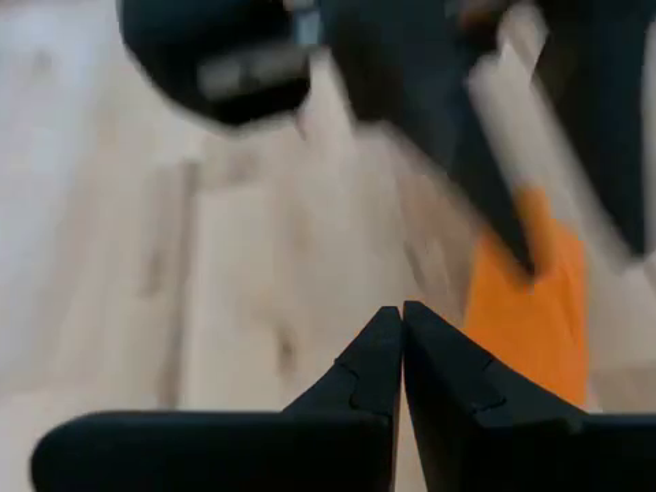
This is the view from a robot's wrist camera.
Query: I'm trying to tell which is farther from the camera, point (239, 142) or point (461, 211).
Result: point (239, 142)
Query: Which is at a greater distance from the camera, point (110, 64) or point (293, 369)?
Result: point (110, 64)
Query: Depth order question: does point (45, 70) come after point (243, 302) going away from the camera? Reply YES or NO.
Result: YES
